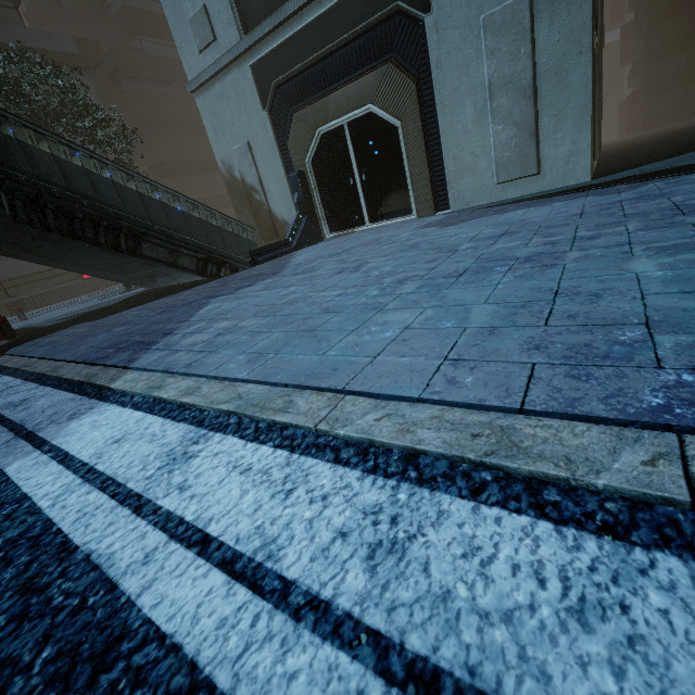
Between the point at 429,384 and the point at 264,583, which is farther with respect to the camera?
the point at 429,384

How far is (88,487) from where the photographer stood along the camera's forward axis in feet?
5.43

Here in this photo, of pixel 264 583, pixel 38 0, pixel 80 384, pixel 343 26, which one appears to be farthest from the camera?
pixel 38 0

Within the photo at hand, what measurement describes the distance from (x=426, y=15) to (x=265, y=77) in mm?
5413

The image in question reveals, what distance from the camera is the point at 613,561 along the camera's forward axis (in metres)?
0.83

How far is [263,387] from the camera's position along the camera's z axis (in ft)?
7.04

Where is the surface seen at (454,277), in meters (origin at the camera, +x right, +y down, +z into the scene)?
(1.00, -0.65, 3.24)

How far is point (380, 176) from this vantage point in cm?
1051

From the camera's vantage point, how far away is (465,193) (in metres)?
9.38

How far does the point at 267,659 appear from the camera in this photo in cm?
80

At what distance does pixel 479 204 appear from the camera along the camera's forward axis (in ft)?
30.6

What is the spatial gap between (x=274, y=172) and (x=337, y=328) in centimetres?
1170

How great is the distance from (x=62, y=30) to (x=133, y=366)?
1790 inches

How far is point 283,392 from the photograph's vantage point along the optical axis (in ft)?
6.55

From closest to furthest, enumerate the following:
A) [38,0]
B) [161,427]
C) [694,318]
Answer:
[694,318], [161,427], [38,0]

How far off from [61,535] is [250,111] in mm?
13814

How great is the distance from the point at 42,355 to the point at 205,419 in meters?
4.76

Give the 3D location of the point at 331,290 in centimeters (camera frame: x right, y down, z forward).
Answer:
(-19, -67, 411)

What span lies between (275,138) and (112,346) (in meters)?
10.3

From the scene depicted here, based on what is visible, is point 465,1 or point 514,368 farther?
point 465,1

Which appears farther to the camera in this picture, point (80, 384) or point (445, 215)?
point (445, 215)

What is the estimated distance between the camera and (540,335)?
1.79 m

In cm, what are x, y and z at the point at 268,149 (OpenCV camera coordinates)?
(-274, -690, 1209)
